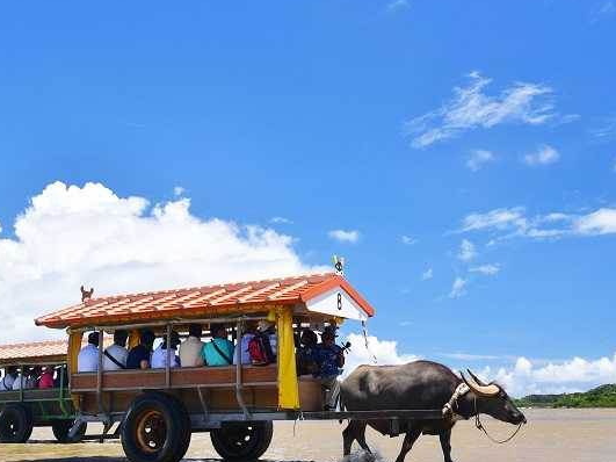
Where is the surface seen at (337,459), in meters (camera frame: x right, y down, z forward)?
(0.51, 3.98, 16.19)

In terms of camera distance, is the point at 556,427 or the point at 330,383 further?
the point at 556,427

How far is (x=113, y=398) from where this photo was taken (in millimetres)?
14872

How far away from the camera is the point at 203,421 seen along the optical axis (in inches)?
554

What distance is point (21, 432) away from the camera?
21032mm

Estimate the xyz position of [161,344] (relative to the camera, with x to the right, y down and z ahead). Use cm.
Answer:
(-232, 180, 1478)

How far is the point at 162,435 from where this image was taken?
47.3 feet

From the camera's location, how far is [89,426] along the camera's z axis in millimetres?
32754

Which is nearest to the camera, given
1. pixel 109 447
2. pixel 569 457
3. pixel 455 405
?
pixel 455 405

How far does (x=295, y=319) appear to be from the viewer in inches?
561

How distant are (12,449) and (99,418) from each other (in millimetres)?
5016

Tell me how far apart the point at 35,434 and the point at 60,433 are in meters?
5.03

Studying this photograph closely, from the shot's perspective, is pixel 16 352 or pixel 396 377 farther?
pixel 16 352

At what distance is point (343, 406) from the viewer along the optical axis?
13.8 metres

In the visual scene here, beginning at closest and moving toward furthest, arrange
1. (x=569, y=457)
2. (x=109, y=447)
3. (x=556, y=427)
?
(x=569, y=457), (x=109, y=447), (x=556, y=427)

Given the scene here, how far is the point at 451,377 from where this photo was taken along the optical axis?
44.6ft

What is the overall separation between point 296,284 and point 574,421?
82.3 feet

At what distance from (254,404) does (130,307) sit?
270cm

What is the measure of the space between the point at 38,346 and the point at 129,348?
733 centimetres

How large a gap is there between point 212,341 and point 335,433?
13152 millimetres

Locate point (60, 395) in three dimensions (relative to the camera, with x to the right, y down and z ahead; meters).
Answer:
(-5.40, 3.59, 20.35)

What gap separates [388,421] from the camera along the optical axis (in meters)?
13.4

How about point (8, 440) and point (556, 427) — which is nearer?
point (8, 440)
